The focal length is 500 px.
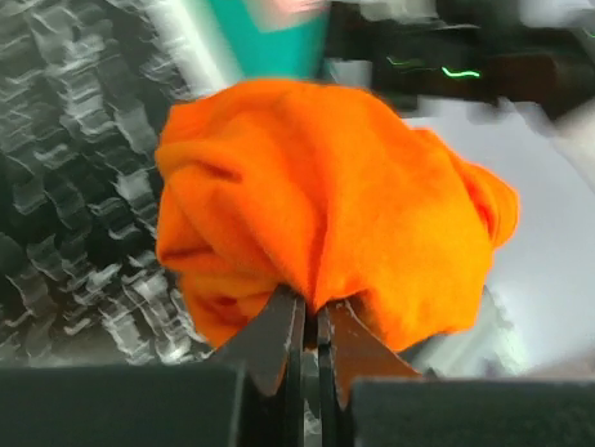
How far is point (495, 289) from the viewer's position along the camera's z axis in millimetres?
856

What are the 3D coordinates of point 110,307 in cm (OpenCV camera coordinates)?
(-18.5, 8.3, 50.4)

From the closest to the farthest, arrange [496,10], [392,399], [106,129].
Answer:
1. [392,399]
2. [496,10]
3. [106,129]

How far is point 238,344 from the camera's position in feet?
0.300

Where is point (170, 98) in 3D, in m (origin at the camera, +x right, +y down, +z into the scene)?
(-0.149, -0.148, 0.598)

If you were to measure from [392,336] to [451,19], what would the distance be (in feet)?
0.958

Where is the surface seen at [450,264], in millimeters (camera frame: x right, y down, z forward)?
(43, 12, 140)

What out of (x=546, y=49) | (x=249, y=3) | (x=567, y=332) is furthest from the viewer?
(x=567, y=332)

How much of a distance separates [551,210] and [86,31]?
2.157ft

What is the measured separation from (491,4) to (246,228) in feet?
0.914

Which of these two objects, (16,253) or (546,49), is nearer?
(546,49)

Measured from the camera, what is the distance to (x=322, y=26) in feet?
1.372

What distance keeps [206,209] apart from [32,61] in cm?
48.2

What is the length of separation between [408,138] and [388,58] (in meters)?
0.280

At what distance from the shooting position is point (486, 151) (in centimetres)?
74.7

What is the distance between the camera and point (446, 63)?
1.173 ft

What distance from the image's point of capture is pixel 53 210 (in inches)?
19.54

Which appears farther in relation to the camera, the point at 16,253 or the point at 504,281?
the point at 504,281

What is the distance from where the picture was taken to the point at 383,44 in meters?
0.406

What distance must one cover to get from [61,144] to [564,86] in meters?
0.457

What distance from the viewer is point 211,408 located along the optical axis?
34 mm

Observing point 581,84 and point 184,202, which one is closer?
point 184,202

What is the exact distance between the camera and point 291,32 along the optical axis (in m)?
0.733
